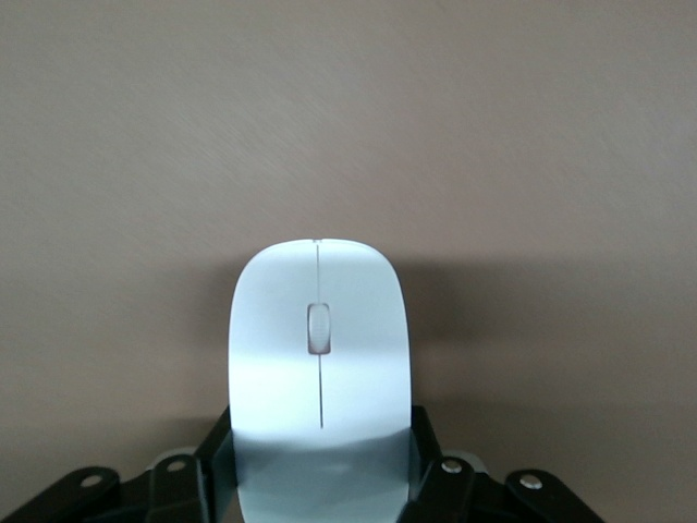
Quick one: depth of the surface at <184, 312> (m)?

0.15 m

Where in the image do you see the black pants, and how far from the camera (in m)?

I'd need a view that shows the black pants, and this one doesn't.

